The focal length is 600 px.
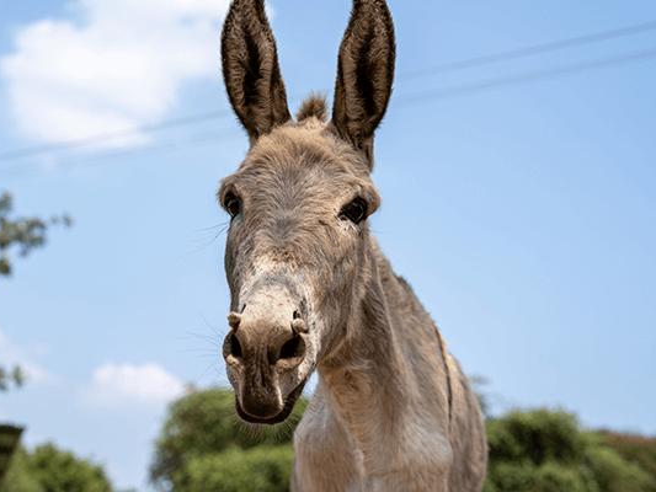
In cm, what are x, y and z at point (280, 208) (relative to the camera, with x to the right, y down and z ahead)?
(-22, -17, 274)

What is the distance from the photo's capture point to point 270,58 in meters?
3.31

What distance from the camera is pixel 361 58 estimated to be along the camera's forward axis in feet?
10.8

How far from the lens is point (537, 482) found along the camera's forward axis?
40.1 ft

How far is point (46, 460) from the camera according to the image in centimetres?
1941

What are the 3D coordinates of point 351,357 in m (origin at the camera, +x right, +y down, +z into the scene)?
(0.12, 0.59, 3.20)

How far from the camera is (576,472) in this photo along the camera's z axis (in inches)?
494

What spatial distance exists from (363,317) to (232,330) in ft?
4.08

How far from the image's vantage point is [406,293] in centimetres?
420

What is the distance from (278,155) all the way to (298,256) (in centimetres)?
71

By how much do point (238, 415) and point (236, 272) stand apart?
0.65 m

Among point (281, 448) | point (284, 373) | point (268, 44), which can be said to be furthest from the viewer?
point (281, 448)

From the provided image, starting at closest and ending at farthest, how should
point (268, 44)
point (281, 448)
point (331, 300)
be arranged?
1. point (331, 300)
2. point (268, 44)
3. point (281, 448)

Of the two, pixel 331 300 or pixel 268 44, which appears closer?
pixel 331 300

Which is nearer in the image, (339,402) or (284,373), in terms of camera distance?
(284,373)

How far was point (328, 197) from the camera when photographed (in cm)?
283

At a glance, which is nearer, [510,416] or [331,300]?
[331,300]

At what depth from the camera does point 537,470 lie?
12.4m

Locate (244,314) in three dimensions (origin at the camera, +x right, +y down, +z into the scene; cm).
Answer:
(-30, 24, 212)

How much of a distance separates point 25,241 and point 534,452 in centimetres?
1501

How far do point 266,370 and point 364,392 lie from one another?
1226mm

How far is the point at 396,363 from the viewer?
3.39 metres

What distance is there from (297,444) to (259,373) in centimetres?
181
